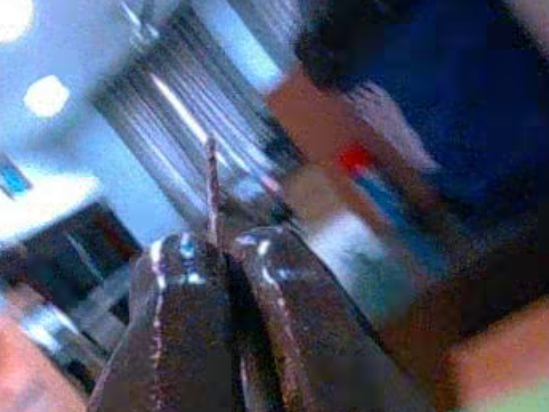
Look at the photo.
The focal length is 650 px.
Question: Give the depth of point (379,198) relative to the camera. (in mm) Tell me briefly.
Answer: It's roughly 1241 mm from the lens.

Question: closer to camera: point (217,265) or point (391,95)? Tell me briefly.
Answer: I'd say point (217,265).

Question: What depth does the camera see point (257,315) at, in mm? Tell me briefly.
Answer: Point (257,315) sits about 79 mm away.

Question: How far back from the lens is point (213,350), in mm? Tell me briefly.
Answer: Close to 67 mm.

